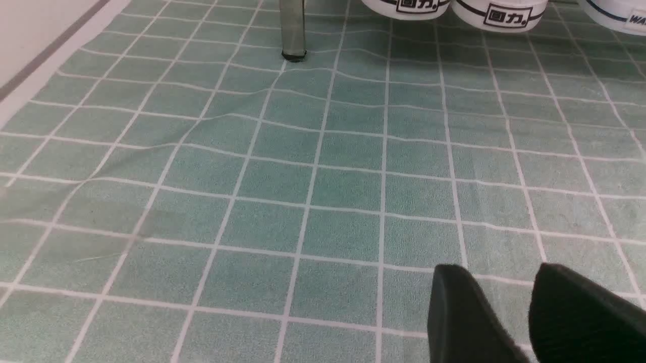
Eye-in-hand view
How much distance separates the camera from the spot at [47, 192]?
[1] 9.5 in [2] 44.6 in [3] 96.5 in [4] 20.6 in

[1]

Which is closer: the spot at [590, 144], the spot at [353, 325]?
[1] the spot at [353, 325] [2] the spot at [590, 144]

[1]

Along the viewing direction, how far away is the spot at [544, 127]?
[1] 18.5 in [2] 12.5 in

[2]

